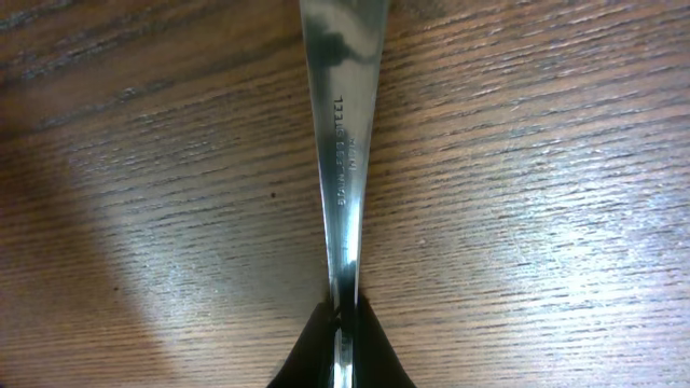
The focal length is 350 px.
How far from the spoon seen at <344, 162> is the surface at <153, 222>?
=> 5.4 cm
From the camera, how far is the spoon seen at <344, 162>?
=> 7.7 cm
Estimate the distance that separates the surface at <590, 56> and the surface at <138, 218>.
=> 10.8 cm
